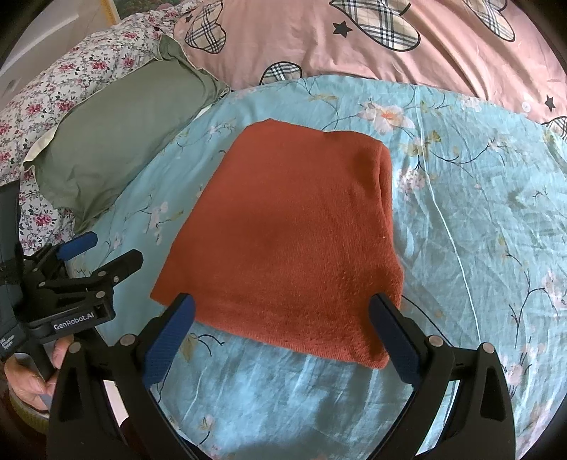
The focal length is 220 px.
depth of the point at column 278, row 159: 27.2 centimetres.
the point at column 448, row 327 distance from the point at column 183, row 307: 19.4 centimetres.
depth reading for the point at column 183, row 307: 9.8 centimetres.
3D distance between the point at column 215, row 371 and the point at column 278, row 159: 25.5 centimetres.
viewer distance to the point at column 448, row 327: 12.8 centimetres.
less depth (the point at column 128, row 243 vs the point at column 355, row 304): The point at column 355, row 304.
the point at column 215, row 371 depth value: 16.5 centimetres.
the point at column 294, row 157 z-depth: 27.1 centimetres.
